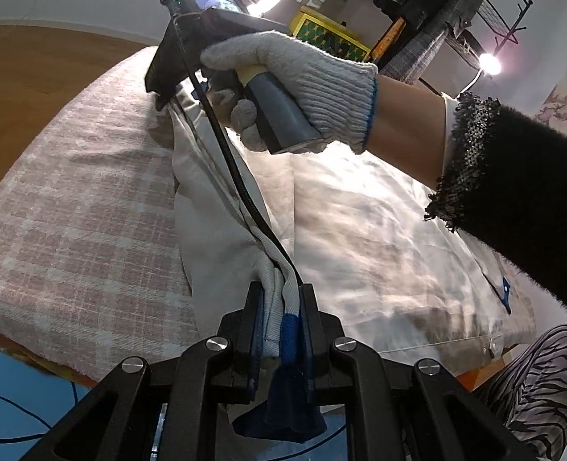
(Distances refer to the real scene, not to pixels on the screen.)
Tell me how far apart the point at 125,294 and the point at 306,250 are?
0.520 feet

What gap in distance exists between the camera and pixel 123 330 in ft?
0.498

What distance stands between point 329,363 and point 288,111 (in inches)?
5.73

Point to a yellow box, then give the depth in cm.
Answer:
(330,35), 91.3 cm

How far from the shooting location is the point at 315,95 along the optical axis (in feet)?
0.516

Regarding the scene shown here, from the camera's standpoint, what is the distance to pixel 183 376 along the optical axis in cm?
6.2

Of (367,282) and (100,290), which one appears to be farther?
(367,282)

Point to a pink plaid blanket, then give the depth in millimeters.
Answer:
(77, 207), 191 millimeters

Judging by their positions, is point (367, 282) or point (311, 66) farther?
point (367, 282)

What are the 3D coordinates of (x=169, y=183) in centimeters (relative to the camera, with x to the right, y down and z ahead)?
(-10.9, -4.4, 24.5)

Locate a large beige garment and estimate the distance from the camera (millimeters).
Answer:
(367, 243), 307 millimeters

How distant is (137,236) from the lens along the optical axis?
0.658ft

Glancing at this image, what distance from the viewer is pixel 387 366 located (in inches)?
2.81

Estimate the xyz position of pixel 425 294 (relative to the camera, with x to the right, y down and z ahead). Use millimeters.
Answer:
(167, 76, 289)

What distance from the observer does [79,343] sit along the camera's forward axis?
0.435ft

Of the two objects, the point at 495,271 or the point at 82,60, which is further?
the point at 82,60

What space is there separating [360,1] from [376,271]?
1.360m

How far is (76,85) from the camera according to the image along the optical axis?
726 millimetres

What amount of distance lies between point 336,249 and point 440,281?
186 millimetres

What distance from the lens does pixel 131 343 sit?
5.83 inches
